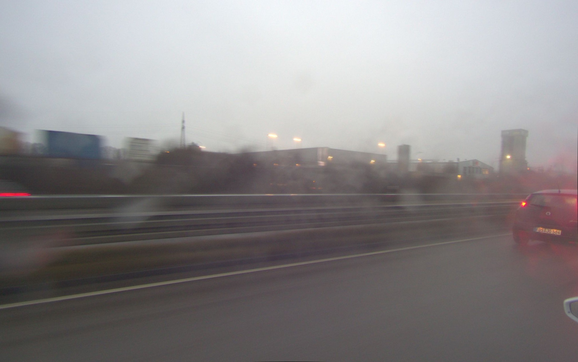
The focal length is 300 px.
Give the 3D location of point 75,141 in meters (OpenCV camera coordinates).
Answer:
(-22.62, -4.18, 31.12)

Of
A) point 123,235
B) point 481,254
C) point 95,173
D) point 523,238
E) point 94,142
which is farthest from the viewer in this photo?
point 94,142

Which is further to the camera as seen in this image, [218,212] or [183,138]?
[183,138]

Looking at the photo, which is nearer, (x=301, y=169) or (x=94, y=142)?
(x=301, y=169)

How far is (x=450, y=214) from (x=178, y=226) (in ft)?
27.9

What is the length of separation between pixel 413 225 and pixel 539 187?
3.60m

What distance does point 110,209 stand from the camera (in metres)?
5.08

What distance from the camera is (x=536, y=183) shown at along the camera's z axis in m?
6.06

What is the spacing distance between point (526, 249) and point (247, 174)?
58.6ft

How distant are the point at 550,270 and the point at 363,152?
1094 inches

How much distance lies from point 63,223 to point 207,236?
2732mm

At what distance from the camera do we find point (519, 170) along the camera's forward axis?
633 cm

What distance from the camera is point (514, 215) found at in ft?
20.6

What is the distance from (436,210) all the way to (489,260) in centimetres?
392

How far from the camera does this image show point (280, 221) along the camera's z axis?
6.38 metres

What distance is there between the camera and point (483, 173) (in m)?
42.6

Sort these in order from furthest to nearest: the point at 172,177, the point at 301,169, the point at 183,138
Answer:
the point at 183,138, the point at 301,169, the point at 172,177

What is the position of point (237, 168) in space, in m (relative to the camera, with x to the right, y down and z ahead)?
(-3.88, -1.05, 21.35)

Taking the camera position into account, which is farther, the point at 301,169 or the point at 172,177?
the point at 301,169

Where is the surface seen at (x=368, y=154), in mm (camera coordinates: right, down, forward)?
(8454, -3006, 32601)

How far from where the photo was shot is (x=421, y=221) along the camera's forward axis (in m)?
9.48

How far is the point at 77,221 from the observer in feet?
16.4

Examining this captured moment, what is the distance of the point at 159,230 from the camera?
5105 millimetres
